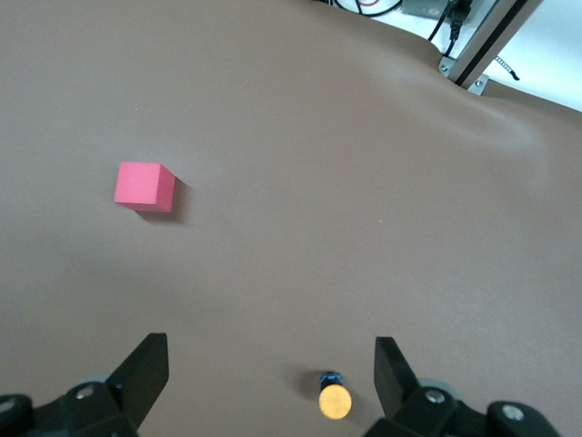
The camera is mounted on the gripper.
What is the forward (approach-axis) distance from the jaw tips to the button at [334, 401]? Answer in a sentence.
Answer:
For the fingertips to be even with the button at [334, 401], the arm must advance 23.9 centimetres.
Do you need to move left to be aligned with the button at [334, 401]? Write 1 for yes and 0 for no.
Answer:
0
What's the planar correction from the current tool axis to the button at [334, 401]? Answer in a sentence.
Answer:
To line the gripper up with the button at [334, 401] in its own frame, it should move 5.8 centimetres to the right and 17.2 centimetres down.
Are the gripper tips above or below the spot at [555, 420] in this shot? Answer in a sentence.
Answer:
The gripper tips appear above the spot at [555, 420] in the shot.
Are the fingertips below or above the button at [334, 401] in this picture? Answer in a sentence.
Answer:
The fingertips appear above the button at [334, 401] in the picture.
